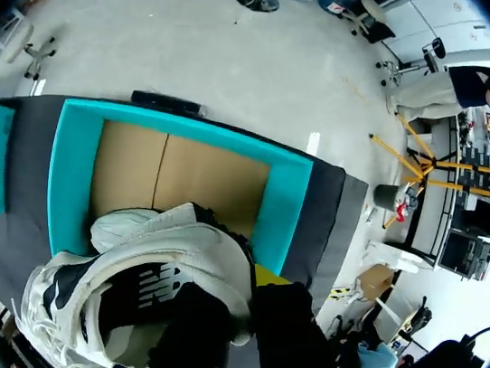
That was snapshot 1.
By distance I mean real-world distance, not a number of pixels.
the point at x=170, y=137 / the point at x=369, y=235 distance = 1.921 meters.
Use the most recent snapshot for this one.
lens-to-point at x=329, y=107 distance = 1.288 meters.
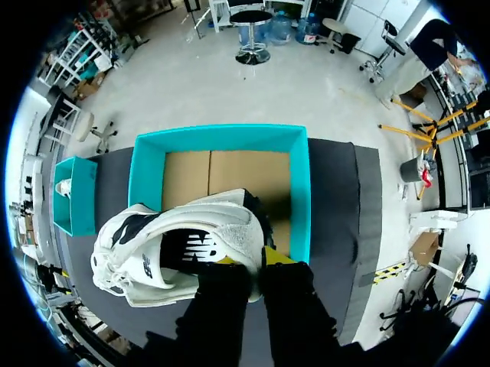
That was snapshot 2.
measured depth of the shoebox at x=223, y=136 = 0.320 meters.
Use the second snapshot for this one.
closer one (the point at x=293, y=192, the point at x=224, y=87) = The point at x=293, y=192.
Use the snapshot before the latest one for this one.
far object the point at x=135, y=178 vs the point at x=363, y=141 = The point at x=363, y=141.
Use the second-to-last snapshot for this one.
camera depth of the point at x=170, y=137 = 0.325 meters.
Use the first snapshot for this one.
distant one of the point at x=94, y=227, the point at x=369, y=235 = The point at x=369, y=235.
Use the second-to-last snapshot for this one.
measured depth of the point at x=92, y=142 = 0.264 meters.
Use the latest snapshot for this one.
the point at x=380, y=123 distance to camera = 1.245 meters.
